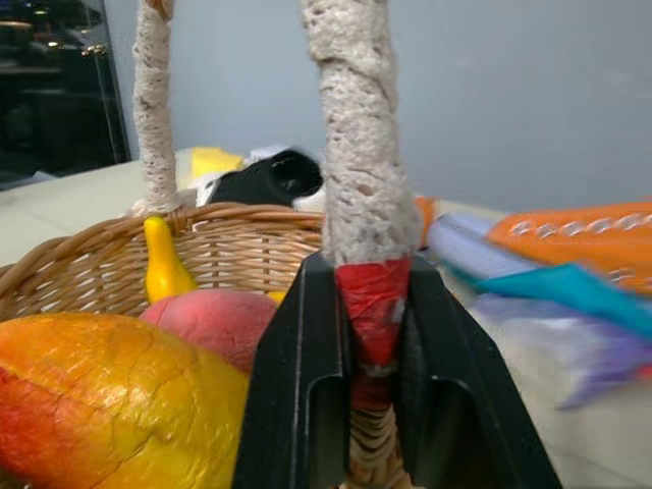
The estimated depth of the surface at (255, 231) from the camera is 11 in.
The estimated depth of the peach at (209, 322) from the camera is 6 in.
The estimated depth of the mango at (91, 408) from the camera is 4 in.
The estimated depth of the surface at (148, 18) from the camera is 7 in.
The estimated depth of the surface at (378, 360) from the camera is 3 in.
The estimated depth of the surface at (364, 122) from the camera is 3 in.
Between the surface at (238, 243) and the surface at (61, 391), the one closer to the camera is the surface at (61, 391).
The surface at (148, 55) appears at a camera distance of 7 in.
